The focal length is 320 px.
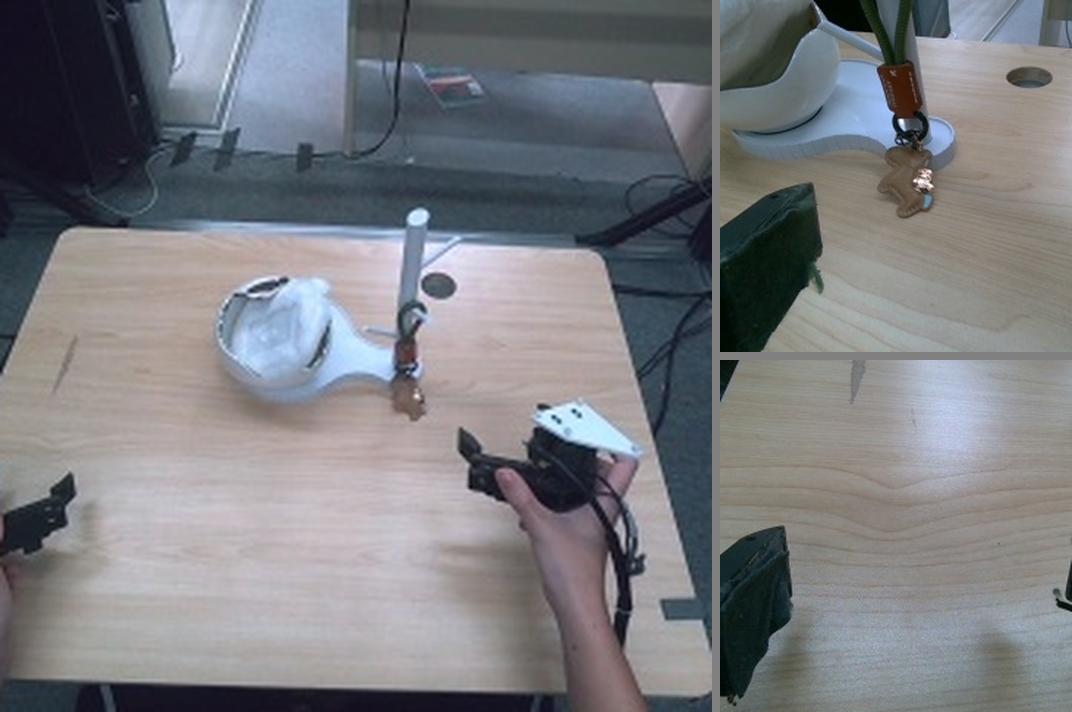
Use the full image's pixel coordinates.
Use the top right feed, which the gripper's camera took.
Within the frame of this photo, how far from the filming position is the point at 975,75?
0.353 meters

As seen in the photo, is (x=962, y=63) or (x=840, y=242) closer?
(x=840, y=242)

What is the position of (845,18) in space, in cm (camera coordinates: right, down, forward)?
(-20.5, -66.3, 138.8)

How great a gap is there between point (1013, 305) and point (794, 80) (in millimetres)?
223

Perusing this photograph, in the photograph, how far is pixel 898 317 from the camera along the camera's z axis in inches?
6.89

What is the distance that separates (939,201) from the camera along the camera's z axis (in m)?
0.228

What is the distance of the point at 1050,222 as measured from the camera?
0.196 meters

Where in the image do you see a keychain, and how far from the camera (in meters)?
(907, 157), 0.239 meters

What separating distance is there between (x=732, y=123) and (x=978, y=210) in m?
0.210

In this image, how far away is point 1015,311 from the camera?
0.530 feet

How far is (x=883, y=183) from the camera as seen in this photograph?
0.237 metres

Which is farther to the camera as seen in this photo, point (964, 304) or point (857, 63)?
point (857, 63)

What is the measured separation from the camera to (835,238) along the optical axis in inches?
8.83

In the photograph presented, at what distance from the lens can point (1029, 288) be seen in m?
0.168

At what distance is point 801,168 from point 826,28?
120mm

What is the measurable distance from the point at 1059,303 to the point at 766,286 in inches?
5.96

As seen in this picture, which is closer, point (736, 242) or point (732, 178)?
point (736, 242)

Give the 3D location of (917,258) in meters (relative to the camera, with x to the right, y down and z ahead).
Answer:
(0.014, 0.052, 0.199)
